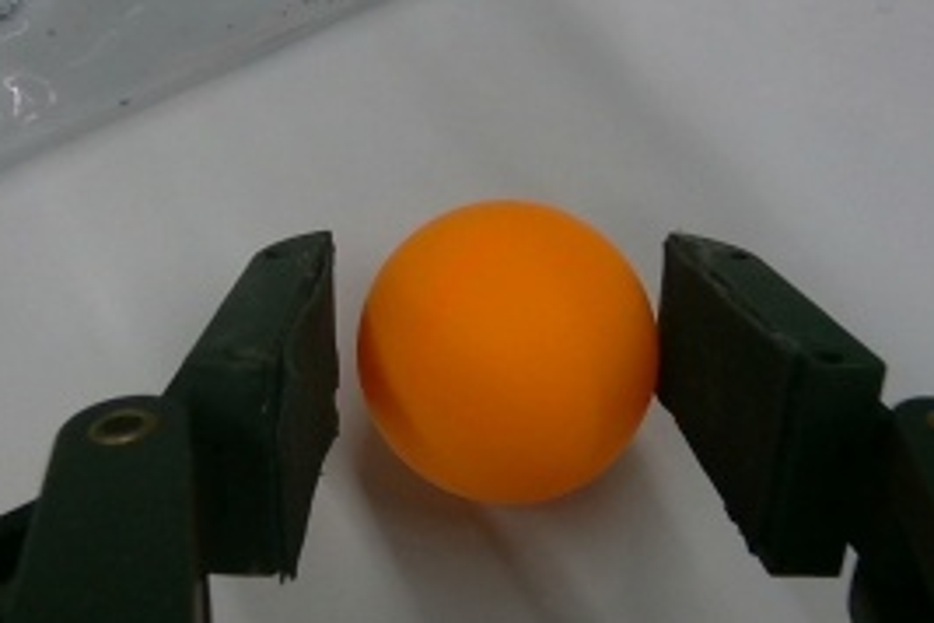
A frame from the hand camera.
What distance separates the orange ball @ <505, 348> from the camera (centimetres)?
7.9
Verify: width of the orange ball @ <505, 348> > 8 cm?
No.
